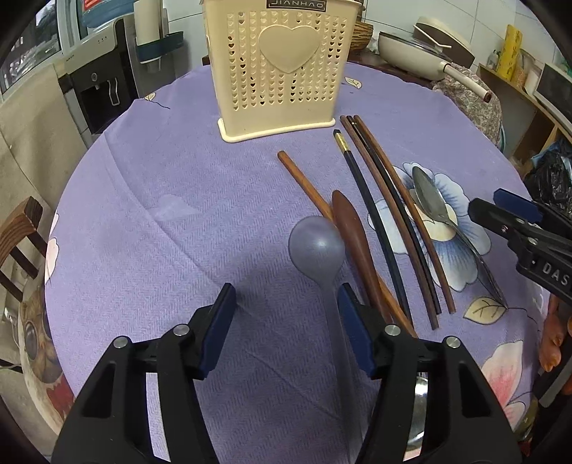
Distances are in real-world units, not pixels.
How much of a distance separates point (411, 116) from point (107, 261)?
426 millimetres

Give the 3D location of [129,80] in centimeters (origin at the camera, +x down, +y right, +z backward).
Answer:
(-46.7, -48.4, -42.7)

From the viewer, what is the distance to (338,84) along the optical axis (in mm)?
190

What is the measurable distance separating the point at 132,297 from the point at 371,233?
0.175m

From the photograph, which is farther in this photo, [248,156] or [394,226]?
[248,156]

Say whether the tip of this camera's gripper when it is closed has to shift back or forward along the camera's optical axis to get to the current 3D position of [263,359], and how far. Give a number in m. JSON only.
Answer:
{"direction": "back", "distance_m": 0.027}

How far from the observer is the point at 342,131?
8.96 inches

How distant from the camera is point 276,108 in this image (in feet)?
0.645

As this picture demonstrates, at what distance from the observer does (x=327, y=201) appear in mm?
168

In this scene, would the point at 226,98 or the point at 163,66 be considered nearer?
the point at 226,98

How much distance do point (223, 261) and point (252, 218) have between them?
38 millimetres

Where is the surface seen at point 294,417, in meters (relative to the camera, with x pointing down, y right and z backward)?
(0.099, 0.004, -0.085)

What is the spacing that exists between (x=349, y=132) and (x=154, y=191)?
210 mm

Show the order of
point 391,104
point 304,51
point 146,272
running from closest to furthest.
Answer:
point 146,272 < point 304,51 < point 391,104

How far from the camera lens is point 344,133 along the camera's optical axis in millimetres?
226

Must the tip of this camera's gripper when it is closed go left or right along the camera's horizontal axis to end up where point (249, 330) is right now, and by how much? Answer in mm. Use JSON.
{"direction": "left", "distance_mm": 20}

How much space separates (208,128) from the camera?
22.4 cm

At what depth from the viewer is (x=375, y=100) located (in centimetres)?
29.5

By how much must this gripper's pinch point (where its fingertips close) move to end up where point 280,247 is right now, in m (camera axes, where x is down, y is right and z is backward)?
(-0.024, -0.003, -0.013)

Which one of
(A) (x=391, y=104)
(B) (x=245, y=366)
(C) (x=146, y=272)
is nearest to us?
(B) (x=245, y=366)

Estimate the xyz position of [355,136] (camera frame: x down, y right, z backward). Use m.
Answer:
(-0.103, 0.077, -0.216)

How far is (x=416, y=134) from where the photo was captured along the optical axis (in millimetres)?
242

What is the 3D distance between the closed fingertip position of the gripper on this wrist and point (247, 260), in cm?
3.0

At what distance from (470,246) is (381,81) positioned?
0.411 meters

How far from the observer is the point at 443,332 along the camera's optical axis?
108 millimetres

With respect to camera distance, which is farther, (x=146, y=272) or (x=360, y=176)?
(x=360, y=176)

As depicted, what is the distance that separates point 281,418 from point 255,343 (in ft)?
0.154
